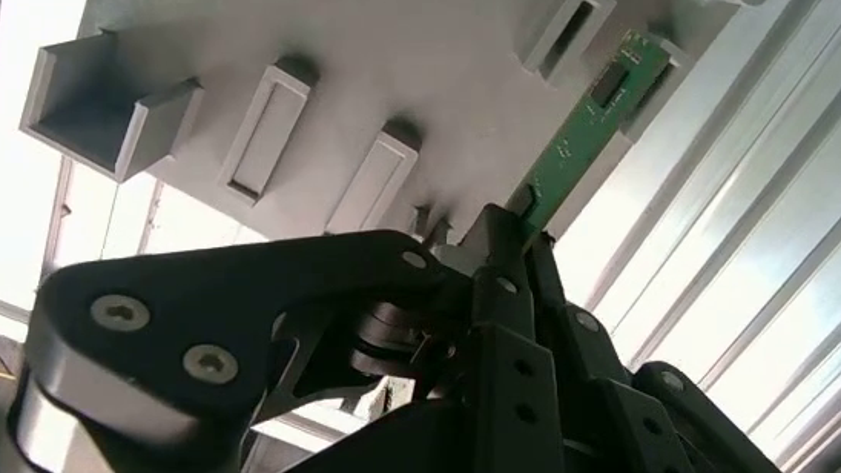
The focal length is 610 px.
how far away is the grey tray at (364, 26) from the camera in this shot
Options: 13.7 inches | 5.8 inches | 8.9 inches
8.9 inches
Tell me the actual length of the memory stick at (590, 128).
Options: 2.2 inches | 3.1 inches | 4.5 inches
2.2 inches
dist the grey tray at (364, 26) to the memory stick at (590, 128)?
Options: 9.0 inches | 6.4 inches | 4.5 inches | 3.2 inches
4.5 inches
